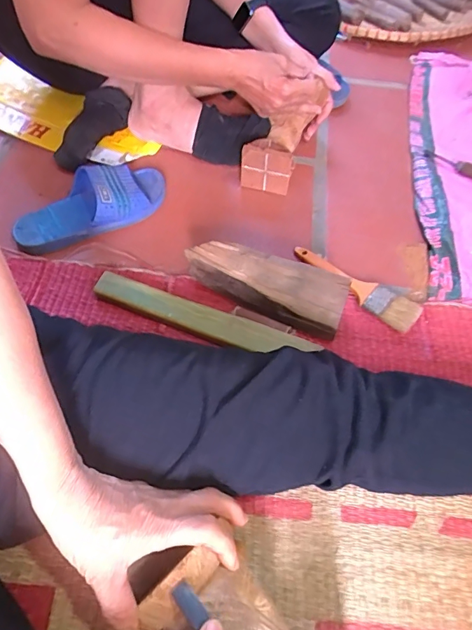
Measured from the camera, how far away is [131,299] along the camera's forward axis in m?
0.53

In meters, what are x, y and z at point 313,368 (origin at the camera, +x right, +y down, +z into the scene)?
(0.067, 0.046, 0.375)

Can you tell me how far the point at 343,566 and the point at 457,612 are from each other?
102 mm

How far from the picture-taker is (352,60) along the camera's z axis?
0.87m

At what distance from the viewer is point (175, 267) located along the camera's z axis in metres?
0.57

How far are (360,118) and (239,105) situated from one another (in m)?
0.21

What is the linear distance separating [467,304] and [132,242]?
452 millimetres

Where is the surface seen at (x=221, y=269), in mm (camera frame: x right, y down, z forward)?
(-18, -54, 519)

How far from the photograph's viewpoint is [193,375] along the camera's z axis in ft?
1.20

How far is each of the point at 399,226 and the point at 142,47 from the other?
0.42 metres

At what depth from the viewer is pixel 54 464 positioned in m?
0.31

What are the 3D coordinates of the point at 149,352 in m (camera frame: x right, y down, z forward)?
(-0.077, 0.033, 0.383)

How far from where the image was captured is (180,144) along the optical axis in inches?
27.20

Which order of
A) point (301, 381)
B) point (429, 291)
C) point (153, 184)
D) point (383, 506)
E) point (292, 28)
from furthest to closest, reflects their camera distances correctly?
point (292, 28) → point (153, 184) → point (429, 291) → point (383, 506) → point (301, 381)

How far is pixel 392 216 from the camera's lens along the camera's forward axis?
0.65m

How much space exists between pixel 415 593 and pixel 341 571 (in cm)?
6.6

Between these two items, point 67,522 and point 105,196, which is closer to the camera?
point 67,522

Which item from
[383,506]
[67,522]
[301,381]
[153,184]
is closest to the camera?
[67,522]

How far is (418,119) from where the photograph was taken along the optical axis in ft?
2.48

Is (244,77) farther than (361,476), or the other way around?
(244,77)

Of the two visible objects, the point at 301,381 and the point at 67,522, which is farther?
the point at 301,381

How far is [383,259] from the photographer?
1.977ft

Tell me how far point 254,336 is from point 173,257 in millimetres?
163
